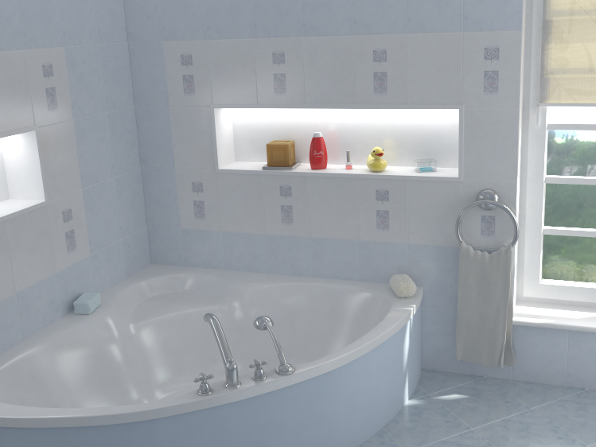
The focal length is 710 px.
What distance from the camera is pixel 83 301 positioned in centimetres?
336

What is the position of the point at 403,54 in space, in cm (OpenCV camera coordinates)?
(48, -77, 319)

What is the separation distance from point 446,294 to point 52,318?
1.85m

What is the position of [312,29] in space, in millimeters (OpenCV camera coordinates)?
(68, -919, 3308)

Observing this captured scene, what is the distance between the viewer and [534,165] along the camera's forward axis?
3.30 m

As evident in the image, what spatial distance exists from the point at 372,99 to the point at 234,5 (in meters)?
0.82

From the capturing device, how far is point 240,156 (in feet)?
12.6

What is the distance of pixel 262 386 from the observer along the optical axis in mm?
2632

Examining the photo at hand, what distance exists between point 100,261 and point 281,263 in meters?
0.91

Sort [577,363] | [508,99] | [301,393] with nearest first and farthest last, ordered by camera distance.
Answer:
1. [301,393]
2. [508,99]
3. [577,363]

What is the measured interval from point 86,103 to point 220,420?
169 centimetres

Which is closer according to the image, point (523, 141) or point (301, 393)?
point (301, 393)

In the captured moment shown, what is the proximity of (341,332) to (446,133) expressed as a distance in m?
1.11

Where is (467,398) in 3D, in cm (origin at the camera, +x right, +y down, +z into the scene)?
(79, 82, 330)

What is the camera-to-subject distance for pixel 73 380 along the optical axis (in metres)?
3.17

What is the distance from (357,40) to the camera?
3.25 meters

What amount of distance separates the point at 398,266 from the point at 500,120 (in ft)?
2.86

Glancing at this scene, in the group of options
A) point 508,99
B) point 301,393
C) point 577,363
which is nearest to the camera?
point 301,393

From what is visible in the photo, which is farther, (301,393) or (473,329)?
(473,329)

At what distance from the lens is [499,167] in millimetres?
3174

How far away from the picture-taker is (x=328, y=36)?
10.8 feet

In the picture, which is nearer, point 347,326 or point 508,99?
point 508,99

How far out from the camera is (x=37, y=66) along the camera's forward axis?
3085 mm
